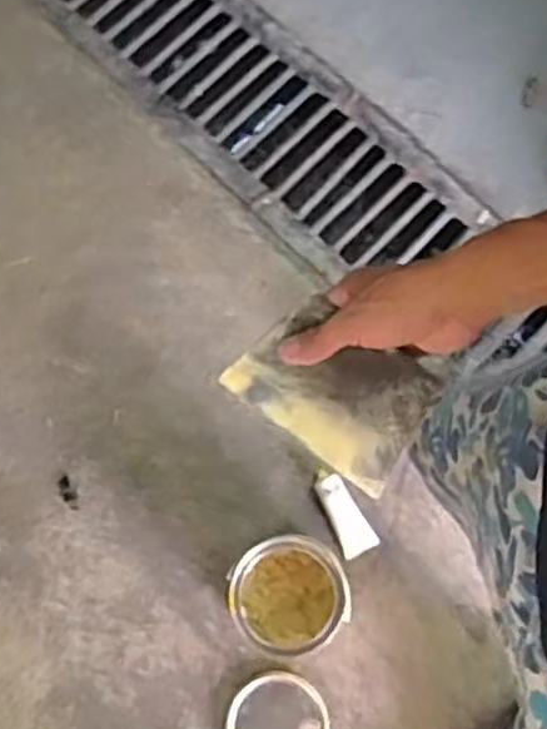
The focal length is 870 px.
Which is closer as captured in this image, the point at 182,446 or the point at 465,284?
the point at 465,284

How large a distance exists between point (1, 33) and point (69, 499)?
0.881 meters

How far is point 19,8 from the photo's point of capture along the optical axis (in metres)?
1.652

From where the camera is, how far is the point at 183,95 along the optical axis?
1.647 m

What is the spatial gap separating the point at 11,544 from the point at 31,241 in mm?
510

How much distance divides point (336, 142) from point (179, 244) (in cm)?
35.1

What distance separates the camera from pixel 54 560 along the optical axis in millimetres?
1383

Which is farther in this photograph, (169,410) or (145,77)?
(145,77)

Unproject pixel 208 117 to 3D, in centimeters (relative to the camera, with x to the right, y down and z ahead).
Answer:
(-12.1, -46.1, 162.7)

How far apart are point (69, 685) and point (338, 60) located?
1173mm

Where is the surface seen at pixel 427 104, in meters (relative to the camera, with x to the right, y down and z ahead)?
(0.286, -0.483, 1.609)

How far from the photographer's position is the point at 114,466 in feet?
4.651

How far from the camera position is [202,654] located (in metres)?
1.334

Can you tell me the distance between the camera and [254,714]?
1527 millimetres

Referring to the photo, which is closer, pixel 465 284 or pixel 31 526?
pixel 465 284

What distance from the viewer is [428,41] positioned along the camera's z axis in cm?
166.2

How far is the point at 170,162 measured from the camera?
1595 mm

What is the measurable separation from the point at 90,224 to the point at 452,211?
640 millimetres

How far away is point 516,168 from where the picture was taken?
157.2cm

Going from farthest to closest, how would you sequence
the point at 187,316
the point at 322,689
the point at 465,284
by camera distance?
1. the point at 187,316
2. the point at 322,689
3. the point at 465,284

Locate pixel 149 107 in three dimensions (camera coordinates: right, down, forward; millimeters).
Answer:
(-231, -480, 1631)

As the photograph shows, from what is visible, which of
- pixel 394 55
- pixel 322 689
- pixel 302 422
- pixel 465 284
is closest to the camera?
pixel 465 284

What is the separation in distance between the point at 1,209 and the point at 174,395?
0.451 metres
